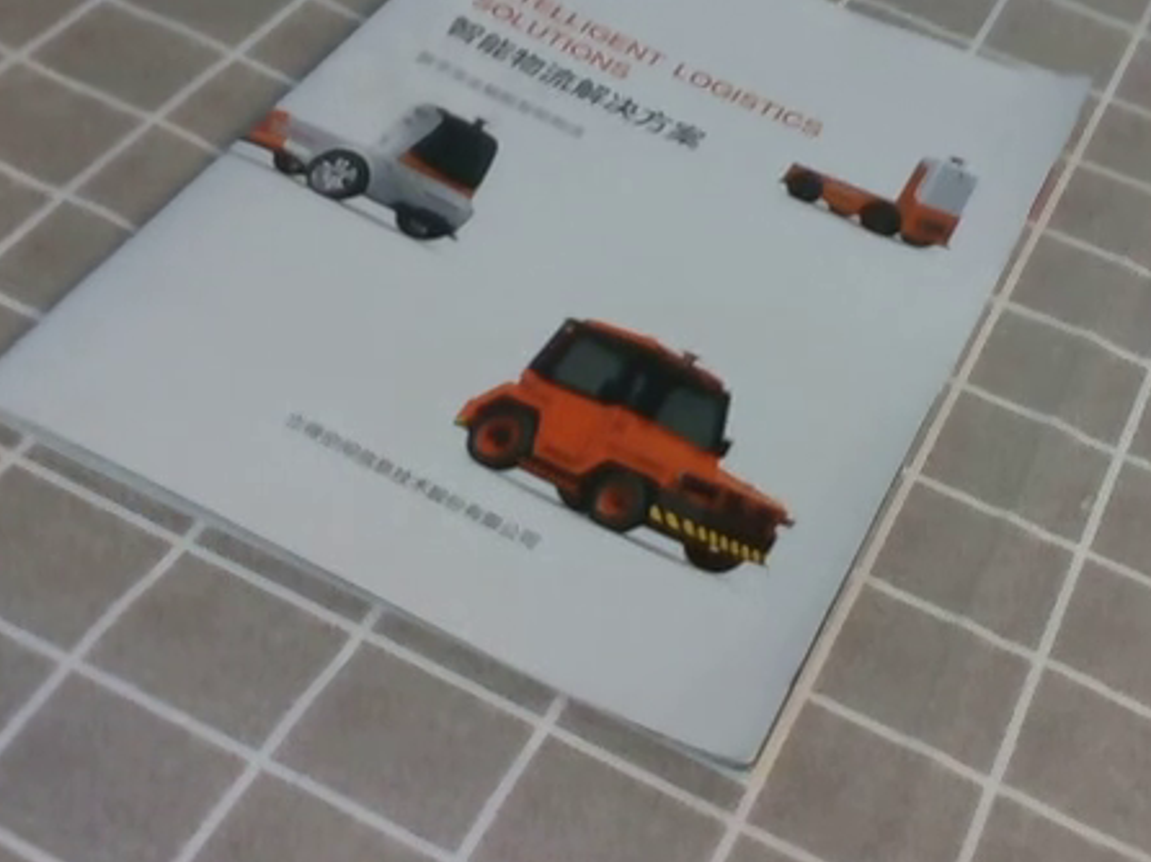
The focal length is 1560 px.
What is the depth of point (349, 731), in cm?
35.2
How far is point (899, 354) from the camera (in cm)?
45.0
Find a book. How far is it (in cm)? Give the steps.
Pixel: (558, 261)
Endpoints: (258, 118), (920, 433)
Size in pixels = sqrt((920 - 258)^2 + (433 - 118)^2) = 733 px
Physical size ≈ 21.6 cm
Depth = focal length * physical size / size in pixels = 1560 * 21.6 / 733 = 46.0 cm
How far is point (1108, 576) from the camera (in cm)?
41.2
